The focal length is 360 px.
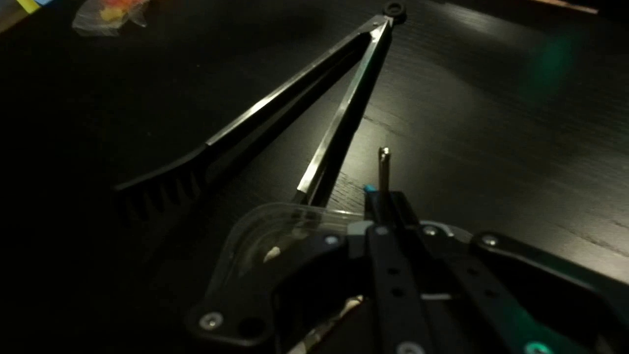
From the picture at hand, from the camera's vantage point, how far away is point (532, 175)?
10.12 inches

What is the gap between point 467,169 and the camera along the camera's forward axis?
26.9 centimetres

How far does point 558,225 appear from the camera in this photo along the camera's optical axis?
0.235m

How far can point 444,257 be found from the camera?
0.106 metres

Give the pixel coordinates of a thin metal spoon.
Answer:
(384, 169)

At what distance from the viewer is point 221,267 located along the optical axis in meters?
0.256

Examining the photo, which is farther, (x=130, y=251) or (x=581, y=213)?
(x=130, y=251)

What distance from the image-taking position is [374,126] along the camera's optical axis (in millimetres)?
307

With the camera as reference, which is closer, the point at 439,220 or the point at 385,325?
the point at 385,325

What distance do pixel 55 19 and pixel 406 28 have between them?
0.492m

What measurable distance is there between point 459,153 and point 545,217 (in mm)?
72

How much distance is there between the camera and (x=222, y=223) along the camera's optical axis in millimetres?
282

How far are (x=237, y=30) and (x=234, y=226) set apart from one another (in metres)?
0.255

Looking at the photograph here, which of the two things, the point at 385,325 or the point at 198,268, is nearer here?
the point at 385,325

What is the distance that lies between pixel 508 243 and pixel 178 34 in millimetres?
440

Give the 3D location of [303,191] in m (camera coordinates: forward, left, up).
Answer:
(0.250, 0.009, -0.009)

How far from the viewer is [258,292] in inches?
3.76

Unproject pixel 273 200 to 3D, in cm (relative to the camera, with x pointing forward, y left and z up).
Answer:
(28.5, 3.5, -1.7)
